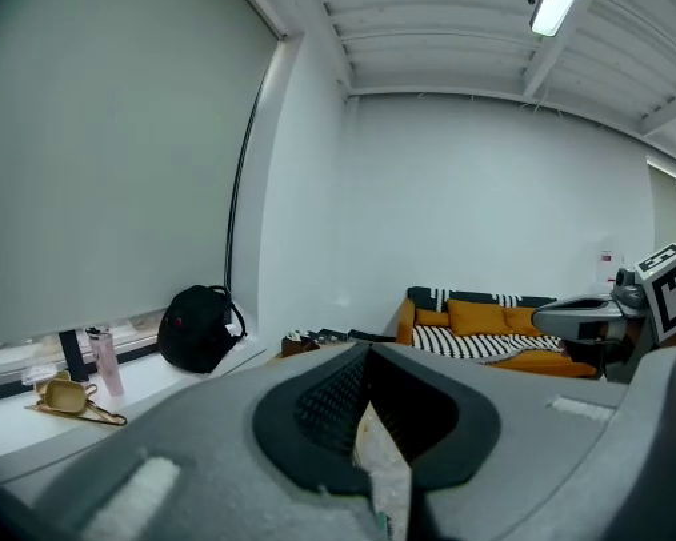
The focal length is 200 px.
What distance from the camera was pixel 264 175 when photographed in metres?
1.089

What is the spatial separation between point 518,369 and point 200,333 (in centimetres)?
182.9

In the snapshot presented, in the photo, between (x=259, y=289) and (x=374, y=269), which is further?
(x=374, y=269)

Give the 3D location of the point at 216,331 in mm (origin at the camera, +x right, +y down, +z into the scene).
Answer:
(-559, 285, 872)

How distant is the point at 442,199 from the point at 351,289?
4.201 ft

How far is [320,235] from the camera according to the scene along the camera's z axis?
1793mm

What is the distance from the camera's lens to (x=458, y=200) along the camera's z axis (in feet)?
5.307

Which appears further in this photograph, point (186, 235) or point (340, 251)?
point (340, 251)

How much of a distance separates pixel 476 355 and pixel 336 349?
4.711 feet

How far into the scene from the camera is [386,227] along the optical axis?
1.893 meters

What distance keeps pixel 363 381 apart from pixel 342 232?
78.86 inches

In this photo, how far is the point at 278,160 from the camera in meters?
1.119

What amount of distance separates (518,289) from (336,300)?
1.835 metres

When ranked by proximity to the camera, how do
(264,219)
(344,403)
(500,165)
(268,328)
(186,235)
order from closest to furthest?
(344,403) < (186,235) < (264,219) < (268,328) < (500,165)

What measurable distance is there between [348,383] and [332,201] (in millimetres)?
1967

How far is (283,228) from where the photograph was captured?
130.5cm

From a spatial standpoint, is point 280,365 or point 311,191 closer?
point 280,365

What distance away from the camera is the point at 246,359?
112.0cm

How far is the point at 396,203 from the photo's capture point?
1828mm

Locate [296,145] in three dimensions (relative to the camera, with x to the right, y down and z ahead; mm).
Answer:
(-307, -854, 1245)

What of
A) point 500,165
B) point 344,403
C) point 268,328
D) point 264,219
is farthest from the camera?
point 500,165

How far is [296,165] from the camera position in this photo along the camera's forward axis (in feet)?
4.261

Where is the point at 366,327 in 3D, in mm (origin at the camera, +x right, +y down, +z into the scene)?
(285, 599, 2087)
